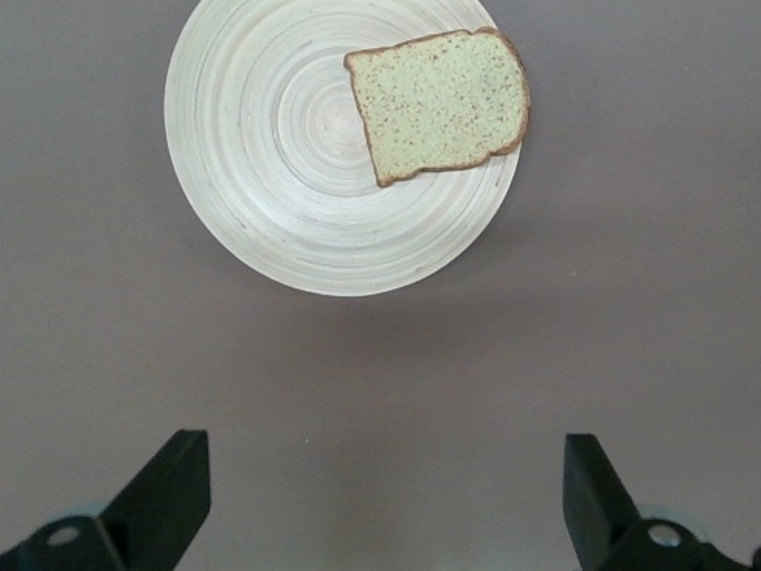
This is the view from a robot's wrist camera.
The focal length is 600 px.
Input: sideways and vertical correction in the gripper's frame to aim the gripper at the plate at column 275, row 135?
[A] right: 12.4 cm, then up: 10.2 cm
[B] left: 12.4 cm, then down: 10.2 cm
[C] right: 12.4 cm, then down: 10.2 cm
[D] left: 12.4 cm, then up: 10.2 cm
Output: [D]
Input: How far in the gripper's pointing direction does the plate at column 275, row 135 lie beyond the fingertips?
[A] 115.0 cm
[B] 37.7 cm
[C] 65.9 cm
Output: [B]
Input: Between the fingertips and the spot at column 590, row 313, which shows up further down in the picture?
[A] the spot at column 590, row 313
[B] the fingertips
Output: [B]
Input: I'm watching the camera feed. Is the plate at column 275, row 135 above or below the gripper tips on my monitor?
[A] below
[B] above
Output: [B]
